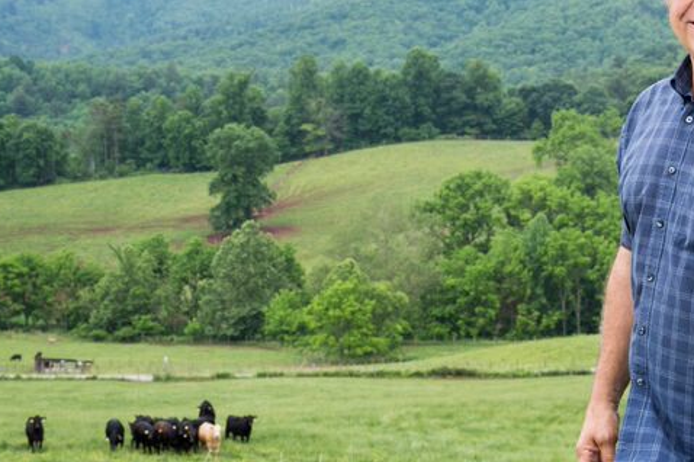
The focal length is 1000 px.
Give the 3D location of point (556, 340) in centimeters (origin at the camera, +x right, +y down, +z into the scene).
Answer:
(947, 496, 4477)

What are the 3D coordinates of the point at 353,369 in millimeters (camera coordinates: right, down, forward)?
(286, 5620, 40841)

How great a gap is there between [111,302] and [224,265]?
761cm

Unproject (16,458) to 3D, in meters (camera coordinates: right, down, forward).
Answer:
(-6.27, 4.33, 19.72)

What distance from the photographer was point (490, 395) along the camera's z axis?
29.1m

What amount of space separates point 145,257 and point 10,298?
28.7 feet

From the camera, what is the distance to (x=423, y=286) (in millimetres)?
61333

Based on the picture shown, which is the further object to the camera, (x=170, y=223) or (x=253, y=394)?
(x=170, y=223)

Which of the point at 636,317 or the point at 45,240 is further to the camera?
the point at 45,240

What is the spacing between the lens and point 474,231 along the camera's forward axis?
228ft

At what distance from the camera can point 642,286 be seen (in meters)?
3.17

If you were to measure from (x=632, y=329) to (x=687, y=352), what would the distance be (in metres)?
0.40

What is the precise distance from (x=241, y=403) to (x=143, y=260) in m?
39.1

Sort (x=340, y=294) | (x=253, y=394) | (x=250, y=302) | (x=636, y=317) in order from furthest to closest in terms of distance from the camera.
1. (x=250, y=302)
2. (x=340, y=294)
3. (x=253, y=394)
4. (x=636, y=317)

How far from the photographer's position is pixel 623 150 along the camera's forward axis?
3.56 metres

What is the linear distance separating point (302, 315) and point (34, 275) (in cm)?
2203

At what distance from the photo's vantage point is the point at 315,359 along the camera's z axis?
5027cm

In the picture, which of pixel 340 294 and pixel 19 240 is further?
pixel 19 240

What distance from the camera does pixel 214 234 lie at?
76705 millimetres

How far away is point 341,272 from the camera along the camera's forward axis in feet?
181

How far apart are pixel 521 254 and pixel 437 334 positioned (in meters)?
8.00

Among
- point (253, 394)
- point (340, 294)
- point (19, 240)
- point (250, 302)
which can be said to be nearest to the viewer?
point (253, 394)

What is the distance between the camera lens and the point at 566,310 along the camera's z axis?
63.7 meters
